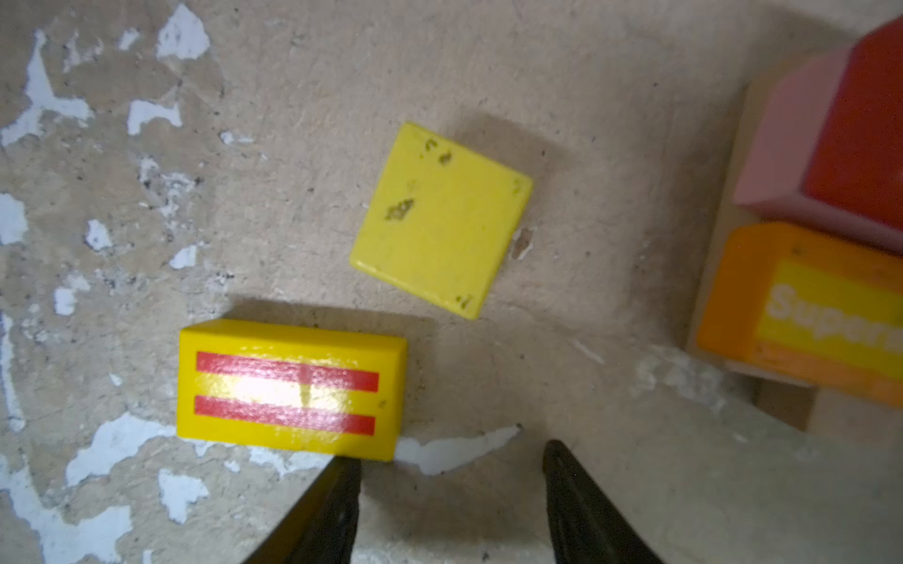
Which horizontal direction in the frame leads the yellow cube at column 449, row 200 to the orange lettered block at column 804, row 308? Right
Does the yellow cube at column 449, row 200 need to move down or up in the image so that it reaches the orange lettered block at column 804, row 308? Down
